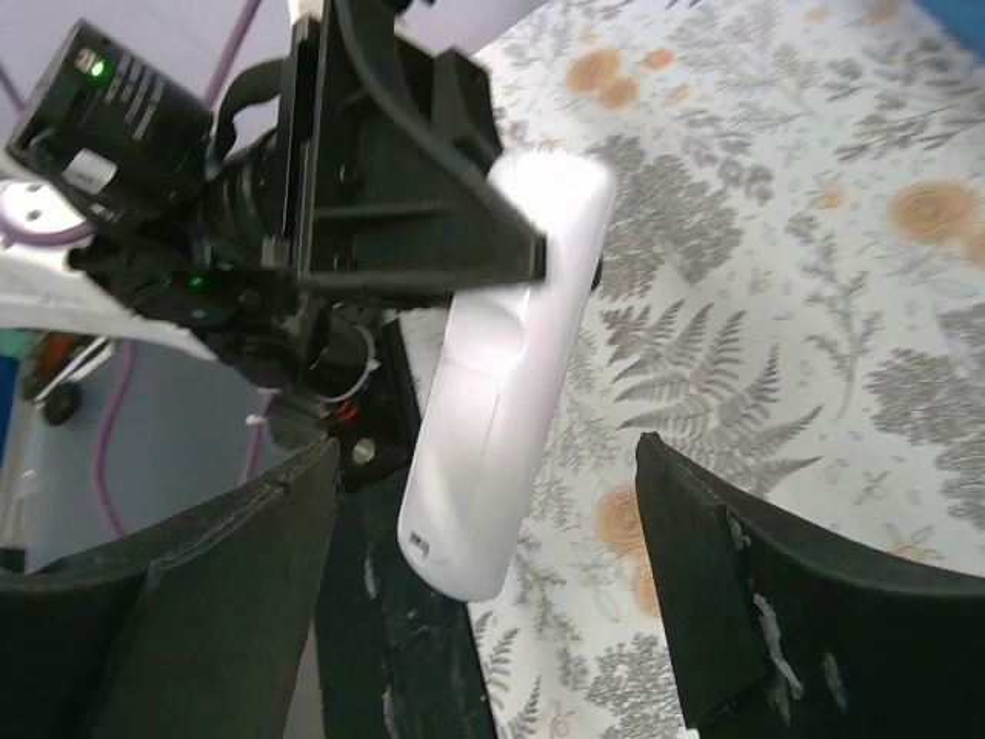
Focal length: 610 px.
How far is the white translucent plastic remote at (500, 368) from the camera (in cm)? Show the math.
Actual span ≈ 13.6 cm
Edge pixels: (438, 589), (562, 153)
Apparent span = √((562 − 438)² + (589 − 153)²) = 453 px
Distance = focal length × actual span ÷ apparent span = 610 × 13.6 ÷ 453 = 18.3 cm
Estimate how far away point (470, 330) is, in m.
0.18
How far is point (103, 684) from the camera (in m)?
0.06
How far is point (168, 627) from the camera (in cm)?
7.2
